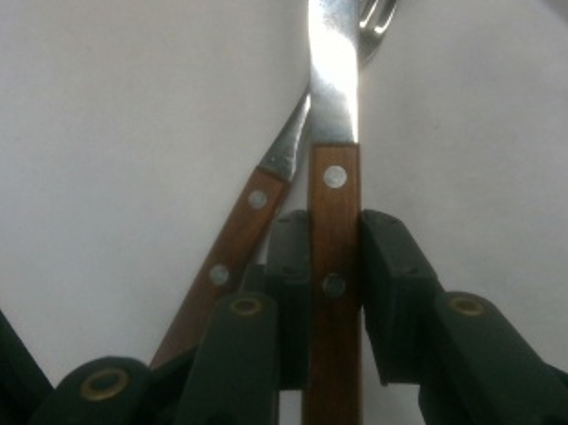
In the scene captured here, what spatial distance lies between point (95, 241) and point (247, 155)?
0.201ft

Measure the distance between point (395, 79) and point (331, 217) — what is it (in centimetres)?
8.1

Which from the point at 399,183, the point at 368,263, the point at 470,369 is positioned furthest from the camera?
the point at 399,183

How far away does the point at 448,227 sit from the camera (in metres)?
0.132

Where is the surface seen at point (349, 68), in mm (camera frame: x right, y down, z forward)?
(15, -33, 92)

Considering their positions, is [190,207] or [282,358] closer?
[282,358]

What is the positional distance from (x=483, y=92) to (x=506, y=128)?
1.6 cm

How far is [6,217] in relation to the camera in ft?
0.477

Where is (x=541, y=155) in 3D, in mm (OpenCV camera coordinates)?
(89, -20, 134)

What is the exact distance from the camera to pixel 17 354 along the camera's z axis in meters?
0.136

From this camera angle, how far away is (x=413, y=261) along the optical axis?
7.1 cm

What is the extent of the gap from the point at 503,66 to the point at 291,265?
12.0cm

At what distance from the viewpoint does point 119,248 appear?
0.460 ft

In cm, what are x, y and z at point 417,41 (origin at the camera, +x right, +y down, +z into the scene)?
(4.9, -6.3, 14.4)

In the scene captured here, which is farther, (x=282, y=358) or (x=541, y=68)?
(x=541, y=68)

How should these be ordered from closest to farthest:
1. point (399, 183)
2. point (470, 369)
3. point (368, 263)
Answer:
point (470, 369)
point (368, 263)
point (399, 183)

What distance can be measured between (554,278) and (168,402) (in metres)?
0.126

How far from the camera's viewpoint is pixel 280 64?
147 mm

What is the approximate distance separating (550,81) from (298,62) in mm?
91

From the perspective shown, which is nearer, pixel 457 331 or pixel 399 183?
pixel 457 331

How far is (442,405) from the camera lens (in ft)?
0.201

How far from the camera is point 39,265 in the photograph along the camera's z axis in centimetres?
14.2

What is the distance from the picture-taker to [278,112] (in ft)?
0.472
